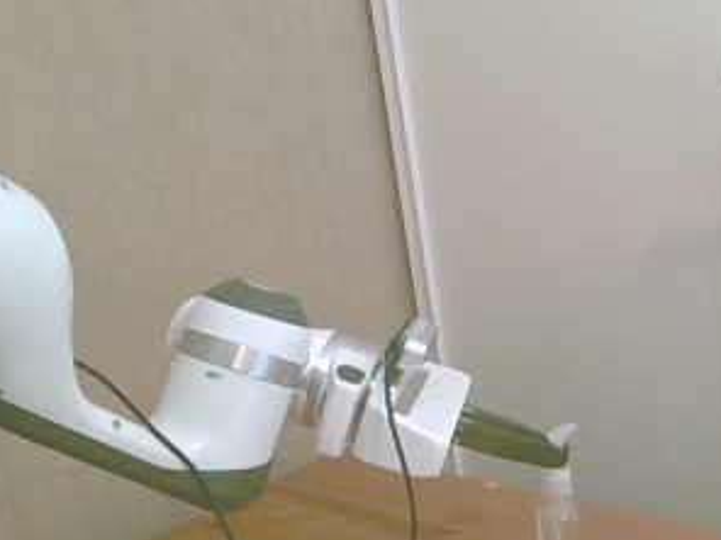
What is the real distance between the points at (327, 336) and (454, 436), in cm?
13.7
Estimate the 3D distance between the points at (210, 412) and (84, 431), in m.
0.101
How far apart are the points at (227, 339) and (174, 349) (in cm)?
11.5
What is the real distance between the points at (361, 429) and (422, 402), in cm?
7.4
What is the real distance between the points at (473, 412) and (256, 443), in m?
0.206
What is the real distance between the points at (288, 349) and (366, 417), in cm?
8.1
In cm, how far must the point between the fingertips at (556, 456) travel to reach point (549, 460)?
1.1
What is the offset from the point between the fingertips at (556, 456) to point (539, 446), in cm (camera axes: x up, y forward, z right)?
1.0, -1.2, -1.6
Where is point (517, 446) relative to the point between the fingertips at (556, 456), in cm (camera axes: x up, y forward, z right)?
1.0, -1.4, -3.4
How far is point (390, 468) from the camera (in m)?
0.754
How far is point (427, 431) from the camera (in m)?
0.749
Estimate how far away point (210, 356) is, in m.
0.712
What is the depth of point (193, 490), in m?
0.700
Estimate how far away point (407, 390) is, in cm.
84.1
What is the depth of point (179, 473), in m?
0.692
